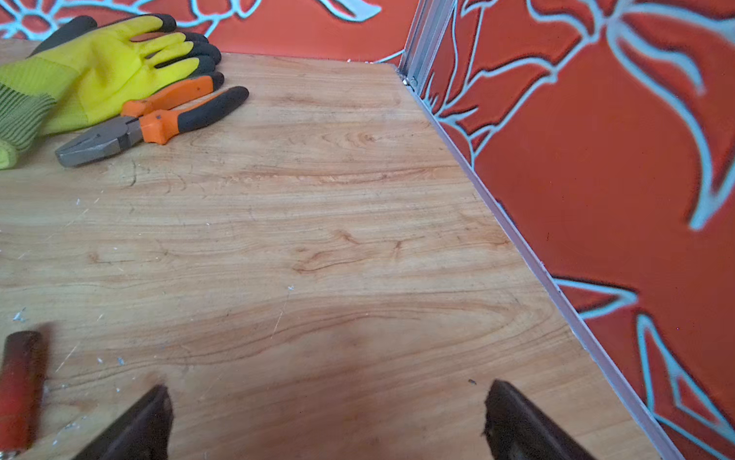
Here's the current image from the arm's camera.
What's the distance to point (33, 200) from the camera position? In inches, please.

7.6

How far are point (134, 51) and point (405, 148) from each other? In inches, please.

11.2

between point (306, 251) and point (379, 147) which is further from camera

point (379, 147)

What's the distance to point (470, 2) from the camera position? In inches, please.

15.8

